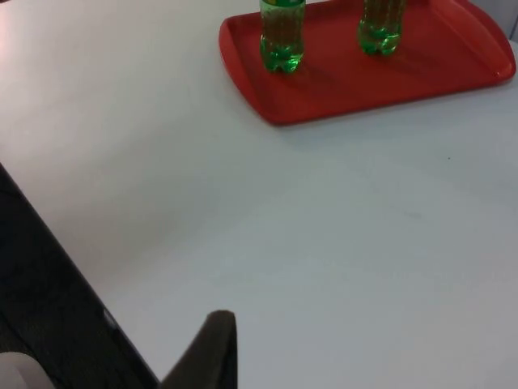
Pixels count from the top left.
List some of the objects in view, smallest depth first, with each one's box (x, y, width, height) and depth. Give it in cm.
green plastic bottle: [261, 0, 44, 73], 64.2 cm
green plastic bottle: [358, 0, 47, 55], 66.5 cm
red tray: [219, 0, 297, 124], 70.0 cm

